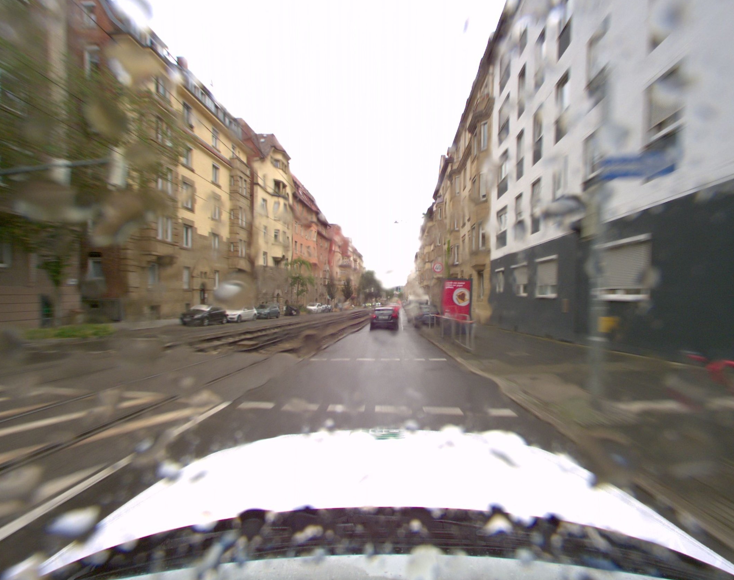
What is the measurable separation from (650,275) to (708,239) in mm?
1510

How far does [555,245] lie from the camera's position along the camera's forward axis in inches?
483

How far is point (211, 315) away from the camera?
72.8 ft

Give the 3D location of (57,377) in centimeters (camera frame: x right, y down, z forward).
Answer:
(-606, 171, 663)

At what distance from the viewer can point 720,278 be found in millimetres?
5799

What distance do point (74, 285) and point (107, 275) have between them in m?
3.79

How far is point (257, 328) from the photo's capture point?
20.5 meters

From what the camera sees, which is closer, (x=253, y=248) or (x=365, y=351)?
(x=365, y=351)

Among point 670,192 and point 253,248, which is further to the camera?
point 253,248

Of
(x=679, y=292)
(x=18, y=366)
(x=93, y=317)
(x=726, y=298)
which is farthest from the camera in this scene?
(x=93, y=317)

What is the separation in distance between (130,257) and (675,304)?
2647cm

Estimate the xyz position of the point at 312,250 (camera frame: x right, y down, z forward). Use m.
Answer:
(-10.30, -7.23, 64.59)

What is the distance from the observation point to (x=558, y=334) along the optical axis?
11.8m

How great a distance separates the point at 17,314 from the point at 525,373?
2107cm

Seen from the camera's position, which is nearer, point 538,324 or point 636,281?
point 636,281

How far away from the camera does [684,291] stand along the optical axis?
258 inches

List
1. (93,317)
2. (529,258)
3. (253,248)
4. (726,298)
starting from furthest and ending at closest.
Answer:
(253,248), (93,317), (529,258), (726,298)

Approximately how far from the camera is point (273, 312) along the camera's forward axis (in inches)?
1353

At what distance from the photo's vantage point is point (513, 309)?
54.5 feet

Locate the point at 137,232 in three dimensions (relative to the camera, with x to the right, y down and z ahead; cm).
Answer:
(-1513, -371, 2256)

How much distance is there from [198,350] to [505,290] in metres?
14.9

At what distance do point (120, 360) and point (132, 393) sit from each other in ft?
12.6

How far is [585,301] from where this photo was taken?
10.1 m
